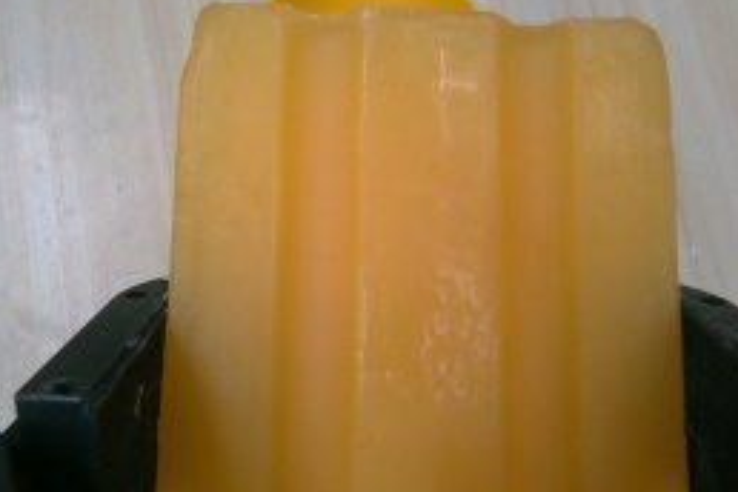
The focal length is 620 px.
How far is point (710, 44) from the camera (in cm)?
24.7
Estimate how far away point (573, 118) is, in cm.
8.2
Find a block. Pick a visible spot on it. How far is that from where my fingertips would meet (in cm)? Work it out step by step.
Where the fingertips would meet: at (400, 301), depth ≈ 11.2 cm
Block: at (433, 296), depth ≈ 7.9 cm
Ahead = object depth - fingertip depth = 7.9 - 11.2 = -3.3 cm
Right of the fingertips ≈ 0.2 cm
Down from the fingertips ≈ -0.3 cm
Distance = √(ahead² + right² + down²) = √((-3.3)² + 0.2² + (-0.3)²) = 3.3 cm
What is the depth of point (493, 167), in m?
0.082
